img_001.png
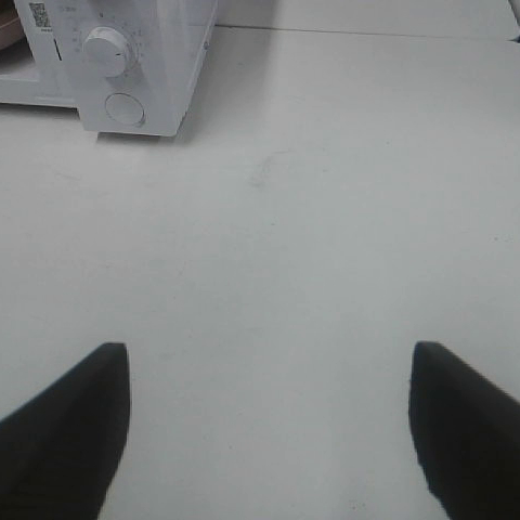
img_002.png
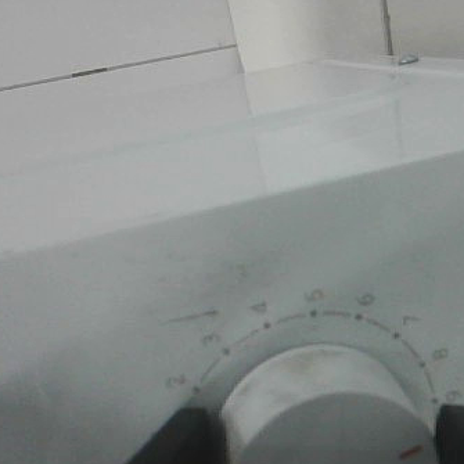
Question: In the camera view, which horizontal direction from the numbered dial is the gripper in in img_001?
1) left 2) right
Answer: 2)

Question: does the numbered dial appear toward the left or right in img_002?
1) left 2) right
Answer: 2)

